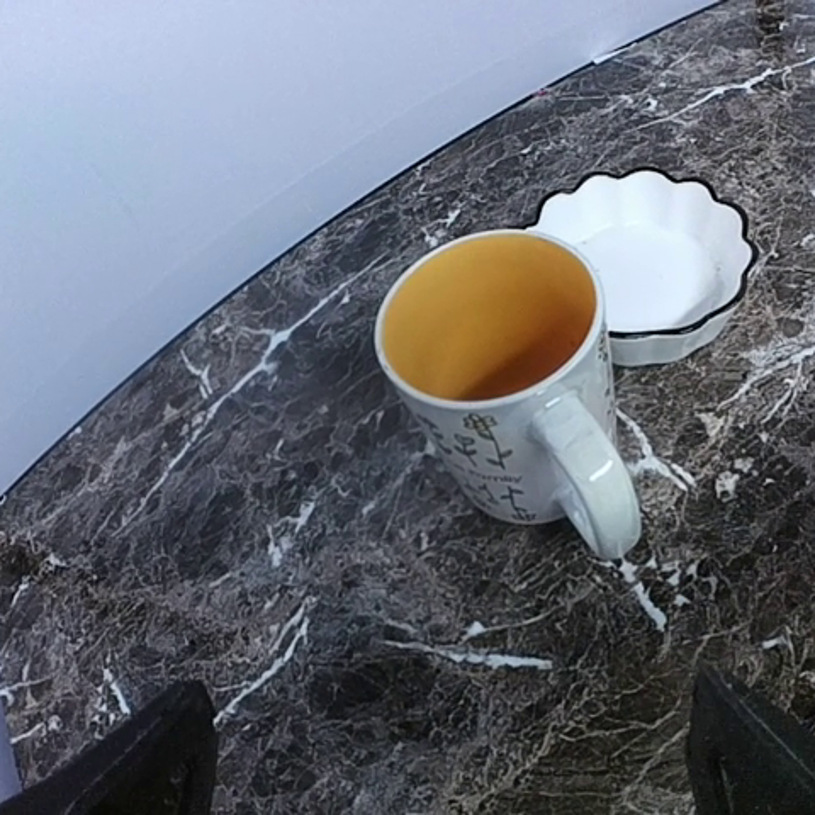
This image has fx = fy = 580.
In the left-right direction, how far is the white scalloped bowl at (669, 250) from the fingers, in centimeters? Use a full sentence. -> To line the gripper up with the white scalloped bowl at (669, 250), it needs to move 14 centimeters to the right.
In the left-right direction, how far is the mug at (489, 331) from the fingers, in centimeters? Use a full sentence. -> To line the gripper up with the mug at (489, 331), it needs to move 2 centimeters to the right.
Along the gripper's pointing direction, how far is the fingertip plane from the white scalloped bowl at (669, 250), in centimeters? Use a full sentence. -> Ignoring sideways offset, the white scalloped bowl at (669, 250) is ahead of the fingertips along the gripper's axis by 29 centimeters.
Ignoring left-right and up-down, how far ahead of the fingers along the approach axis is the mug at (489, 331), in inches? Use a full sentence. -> To be level with the mug at (489, 331), the gripper must still advance 8 inches.
